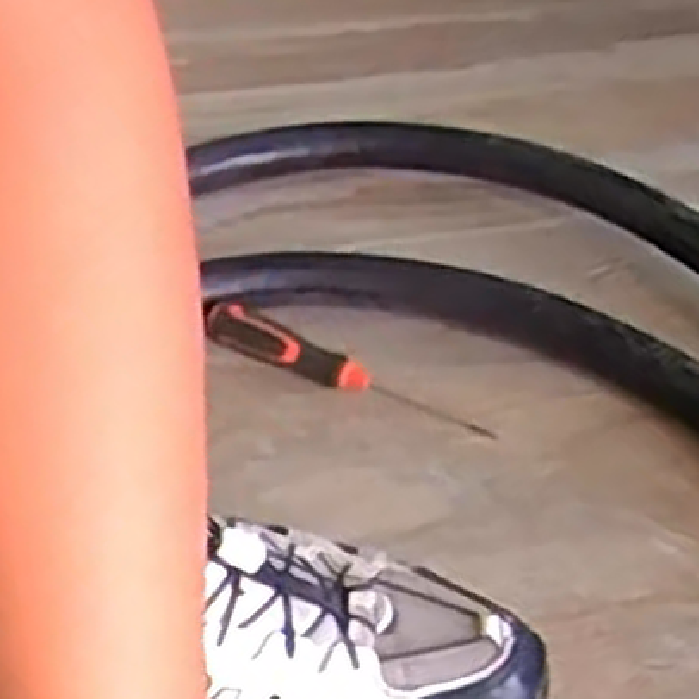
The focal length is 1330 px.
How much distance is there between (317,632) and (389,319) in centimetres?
30.0

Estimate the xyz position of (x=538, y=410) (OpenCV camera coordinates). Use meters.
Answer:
(0.104, 0.034, 0.730)

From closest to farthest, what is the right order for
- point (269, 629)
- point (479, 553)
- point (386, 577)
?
point (269, 629)
point (386, 577)
point (479, 553)

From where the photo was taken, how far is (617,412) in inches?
29.14

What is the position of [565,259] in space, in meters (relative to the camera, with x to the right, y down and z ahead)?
(0.142, -0.059, 0.877)

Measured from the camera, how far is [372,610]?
52.3 cm

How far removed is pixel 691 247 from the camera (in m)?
0.826

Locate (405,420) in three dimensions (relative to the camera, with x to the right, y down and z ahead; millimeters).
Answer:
(30, 38, 710)

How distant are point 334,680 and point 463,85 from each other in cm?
68.8

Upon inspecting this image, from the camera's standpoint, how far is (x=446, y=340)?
78.1 cm

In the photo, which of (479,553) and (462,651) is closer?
(462,651)

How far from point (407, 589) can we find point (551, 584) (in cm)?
11.7

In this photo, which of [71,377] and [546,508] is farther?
[546,508]

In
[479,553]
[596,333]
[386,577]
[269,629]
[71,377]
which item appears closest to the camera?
[71,377]

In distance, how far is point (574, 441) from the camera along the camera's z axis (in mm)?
714

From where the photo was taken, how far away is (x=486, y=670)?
52.0 centimetres

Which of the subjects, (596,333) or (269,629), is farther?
(596,333)

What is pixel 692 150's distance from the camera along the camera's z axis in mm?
997

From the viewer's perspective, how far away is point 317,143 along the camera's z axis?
88.4cm

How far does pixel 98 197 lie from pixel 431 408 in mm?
483

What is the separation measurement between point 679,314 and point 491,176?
158mm

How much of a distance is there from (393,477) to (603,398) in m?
0.138

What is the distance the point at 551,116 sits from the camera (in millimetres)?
1036
